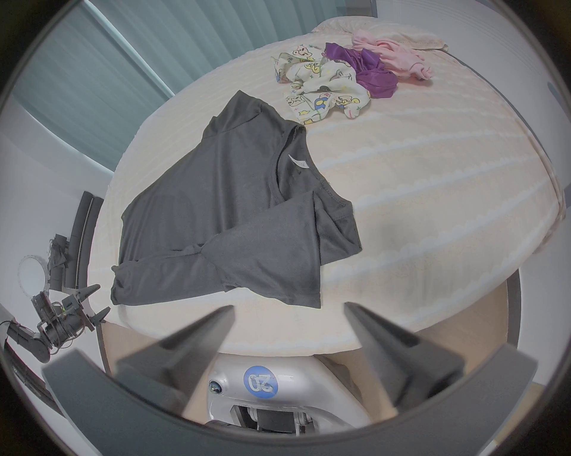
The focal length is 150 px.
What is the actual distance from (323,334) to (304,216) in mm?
141

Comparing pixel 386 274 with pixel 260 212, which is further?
pixel 260 212

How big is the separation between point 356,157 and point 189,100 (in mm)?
849

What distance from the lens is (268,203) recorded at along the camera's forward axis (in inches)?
8.45

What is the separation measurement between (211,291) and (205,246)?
0.212 ft

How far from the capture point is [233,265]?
0.185 metres

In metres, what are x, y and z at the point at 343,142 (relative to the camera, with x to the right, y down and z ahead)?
(0.094, -0.136, 0.218)

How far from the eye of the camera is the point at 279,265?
179mm

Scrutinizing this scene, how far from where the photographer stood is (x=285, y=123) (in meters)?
0.231

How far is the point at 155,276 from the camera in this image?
0.781ft

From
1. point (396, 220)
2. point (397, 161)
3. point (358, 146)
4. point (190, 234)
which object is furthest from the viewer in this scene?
point (190, 234)

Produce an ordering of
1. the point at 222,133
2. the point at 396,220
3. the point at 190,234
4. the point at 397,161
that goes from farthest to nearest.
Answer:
the point at 222,133, the point at 190,234, the point at 397,161, the point at 396,220

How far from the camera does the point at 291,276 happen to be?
0.176 meters

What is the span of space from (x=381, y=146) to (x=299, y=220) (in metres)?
0.177

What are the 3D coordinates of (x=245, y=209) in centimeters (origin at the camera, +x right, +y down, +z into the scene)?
(-6.0, -2.9, 22.7)

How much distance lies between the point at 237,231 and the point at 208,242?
5.0 centimetres

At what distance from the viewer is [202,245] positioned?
22.6 cm

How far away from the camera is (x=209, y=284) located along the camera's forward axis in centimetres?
20.3

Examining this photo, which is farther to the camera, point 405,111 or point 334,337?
point 405,111

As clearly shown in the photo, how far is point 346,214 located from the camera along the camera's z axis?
0.174 m

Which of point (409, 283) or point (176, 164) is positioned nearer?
point (409, 283)

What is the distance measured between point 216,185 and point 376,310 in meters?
0.302

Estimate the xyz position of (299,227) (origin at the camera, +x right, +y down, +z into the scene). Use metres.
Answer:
(0.017, -0.001, 0.185)
